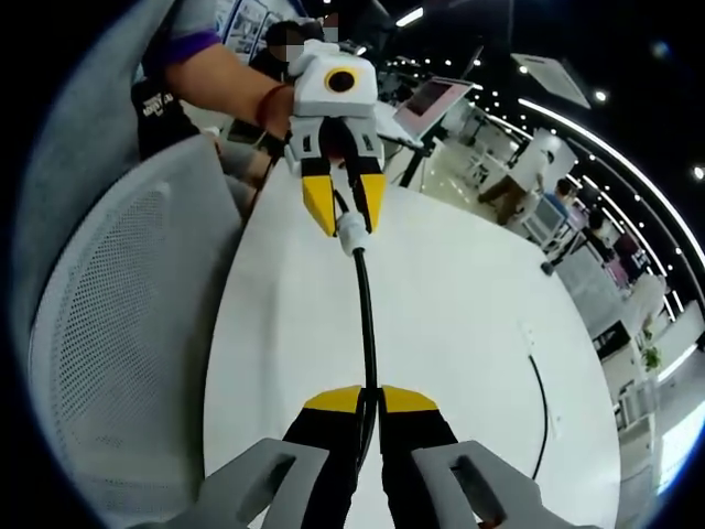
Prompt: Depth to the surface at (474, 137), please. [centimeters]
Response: 465.3

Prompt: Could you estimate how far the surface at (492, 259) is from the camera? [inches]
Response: 23.7

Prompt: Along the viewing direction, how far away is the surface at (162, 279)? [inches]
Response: 7.1

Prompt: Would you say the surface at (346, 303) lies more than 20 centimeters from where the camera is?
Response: Yep.

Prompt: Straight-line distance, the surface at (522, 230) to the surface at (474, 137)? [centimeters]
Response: 347.0

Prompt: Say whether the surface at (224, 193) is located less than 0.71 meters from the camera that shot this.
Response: Yep.

